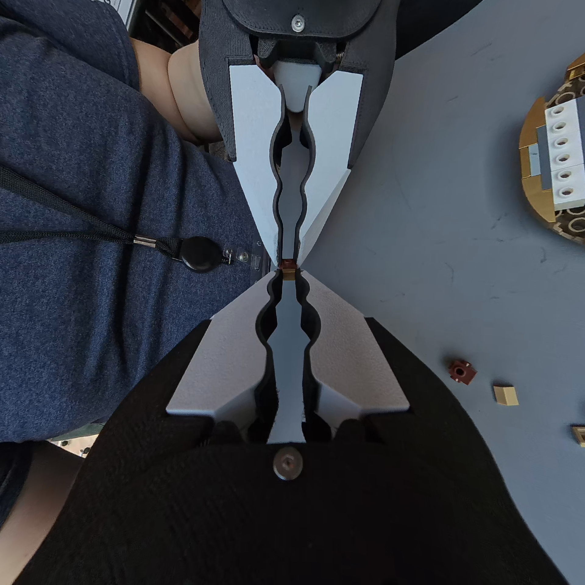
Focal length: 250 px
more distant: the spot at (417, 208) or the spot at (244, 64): The spot at (417, 208).
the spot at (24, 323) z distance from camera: 0.167 meters.
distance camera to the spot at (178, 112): 0.313 meters.
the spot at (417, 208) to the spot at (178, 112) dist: 0.324 meters.
